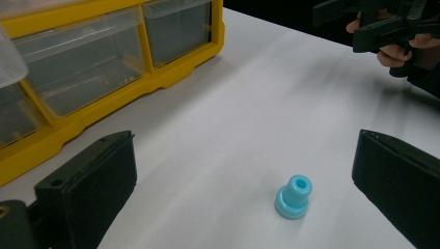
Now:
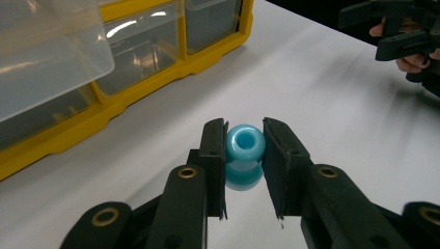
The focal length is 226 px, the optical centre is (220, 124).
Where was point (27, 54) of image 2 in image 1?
out of view
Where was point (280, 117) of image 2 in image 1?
[260, 126]
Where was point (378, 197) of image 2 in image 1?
hidden
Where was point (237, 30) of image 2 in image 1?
[209, 40]
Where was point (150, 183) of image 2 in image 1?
hidden
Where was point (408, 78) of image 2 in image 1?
[392, 73]
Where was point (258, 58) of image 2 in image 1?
[234, 67]
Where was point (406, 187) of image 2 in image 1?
hidden
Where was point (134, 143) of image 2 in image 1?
hidden
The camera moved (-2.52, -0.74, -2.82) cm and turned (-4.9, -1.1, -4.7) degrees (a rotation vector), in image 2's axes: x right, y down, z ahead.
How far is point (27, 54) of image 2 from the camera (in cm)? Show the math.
In image 1: out of view, so can't triangulate
Depth by eye ≈ 10.3 cm
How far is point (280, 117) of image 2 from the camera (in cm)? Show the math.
In image 1: (260, 126)
Lens distortion: small
Corrected for the turn = (260, 126) rotated by (4.9, 1.1, 4.7) degrees = (265, 110)
Shift in x = 265 - 280 = -15 px
Pixels from centre = 265 - 220 = 45 px
Depth = (focal length × move right - pixels from centre × move ahead) / shift = (226 × (-2.52) - 45 × (-2.82)) / (-15) = (-569.52 - (-126.9)) / (-15) = -442.62 / (-15) = 29.5 cm
